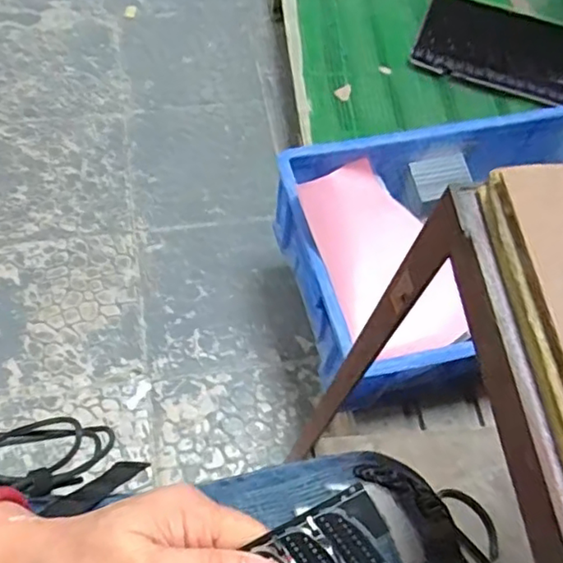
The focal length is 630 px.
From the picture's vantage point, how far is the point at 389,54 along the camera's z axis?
4.111ft

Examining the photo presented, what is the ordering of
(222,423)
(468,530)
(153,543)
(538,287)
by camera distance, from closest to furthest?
1. (153,543)
2. (538,287)
3. (468,530)
4. (222,423)

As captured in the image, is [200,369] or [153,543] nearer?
[153,543]

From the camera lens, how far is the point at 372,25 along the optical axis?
127.3cm

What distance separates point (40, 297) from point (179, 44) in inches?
27.92

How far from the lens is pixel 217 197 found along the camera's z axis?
4.009ft

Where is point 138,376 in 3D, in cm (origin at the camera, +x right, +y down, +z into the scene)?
(-24.1, 15.9, 103.2)

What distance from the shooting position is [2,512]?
266mm

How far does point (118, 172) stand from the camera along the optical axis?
1.25m

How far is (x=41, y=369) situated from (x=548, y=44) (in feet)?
3.73

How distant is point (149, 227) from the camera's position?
1.18m

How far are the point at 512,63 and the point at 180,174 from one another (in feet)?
2.27

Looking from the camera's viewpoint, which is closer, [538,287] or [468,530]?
[538,287]

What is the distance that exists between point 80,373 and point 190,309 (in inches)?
8.65

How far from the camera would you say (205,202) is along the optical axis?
121.2 centimetres

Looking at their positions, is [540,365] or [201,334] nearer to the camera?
[540,365]

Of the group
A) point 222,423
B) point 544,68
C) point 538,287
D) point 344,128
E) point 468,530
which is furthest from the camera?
point 544,68

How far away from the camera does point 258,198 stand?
1.23 metres

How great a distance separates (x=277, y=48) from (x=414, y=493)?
3.929 ft

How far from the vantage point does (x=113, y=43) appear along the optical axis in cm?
141.3

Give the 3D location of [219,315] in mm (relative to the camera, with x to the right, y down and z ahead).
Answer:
(-112, 60, 1108)

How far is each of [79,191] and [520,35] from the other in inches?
36.27

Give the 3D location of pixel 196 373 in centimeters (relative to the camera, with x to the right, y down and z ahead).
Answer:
(-14.5, 15.6, 104.5)
